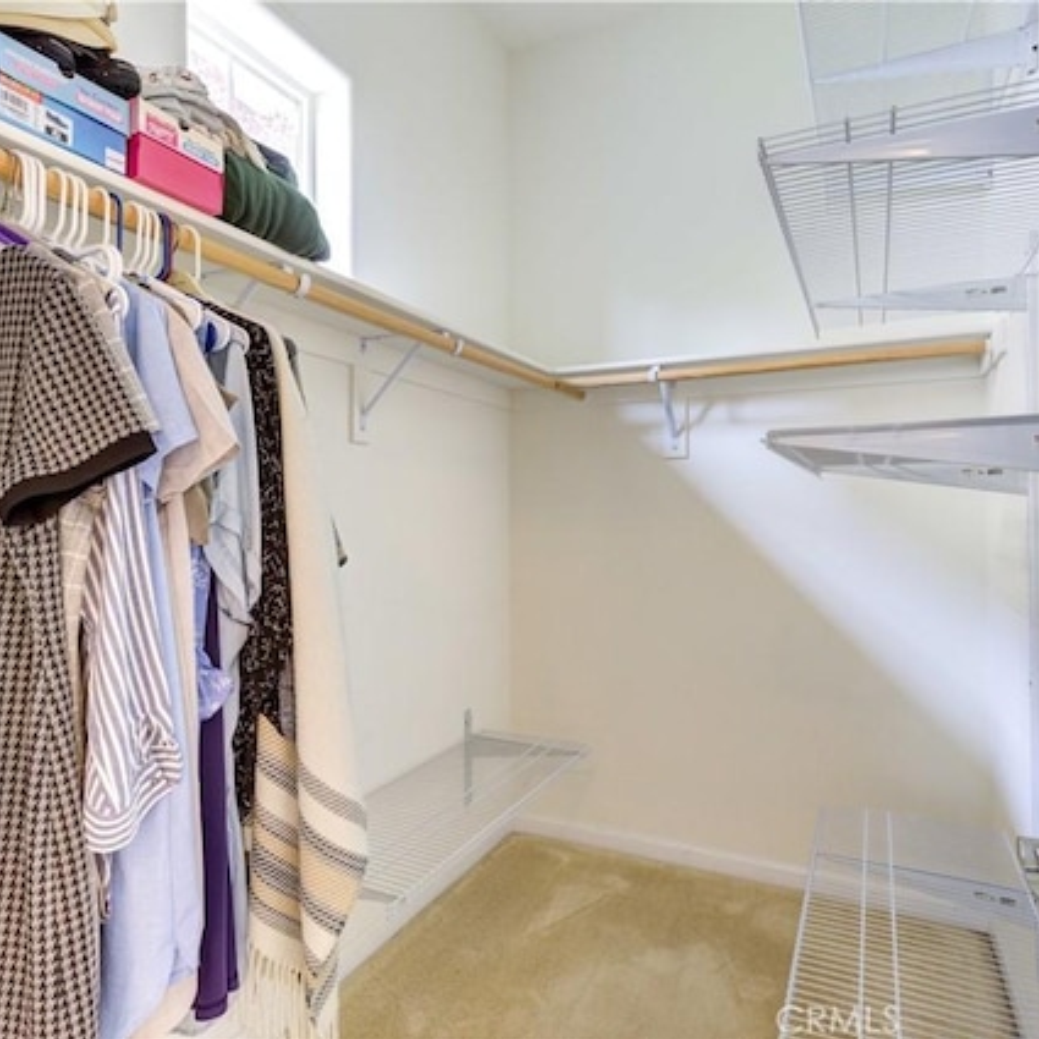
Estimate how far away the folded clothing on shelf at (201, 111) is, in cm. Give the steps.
Opposite edges: (141, 84), (265, 160)
Actual size ≈ 21.9 cm
Size in the image = √((265 − 141)² + (160 − 84)²) = 145 px
Focal length ≈ 740 px
Distance = focal length × actual size ÷ size in the image = 740 × 21.9 ÷ 145 = 111.8 cm
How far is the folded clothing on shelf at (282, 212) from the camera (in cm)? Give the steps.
Opposite edges: (226, 151), (330, 258)
Actual size ≈ 24.1 cm
Size in the image = √((330 − 226)² + (258 − 151)²) = 149 px
Distance = focal length × actual size ÷ size in the image = 740 × 24.1 ÷ 149 = 119.7 cm
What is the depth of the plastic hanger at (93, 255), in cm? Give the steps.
Opposite edges: (67, 176), (117, 326)
Actual size ≈ 17.8 cm
Size in the image = √((117 − 67)² + (326 − 176)²) = 158 px
Distance = focal length × actual size ÷ size in the image = 740 × 17.8 ÷ 158 = 83.4 cm
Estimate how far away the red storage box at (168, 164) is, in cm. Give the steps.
Opposite edges: (135, 100), (220, 216)
Actual size ≈ 19.8 cm
Size in the image = √((220 − 135)² + (216 − 100)²) = 144 px
Distance = focal length × actual size ÷ size in the image = 740 × 19.8 ÷ 144 = 101.8 cm
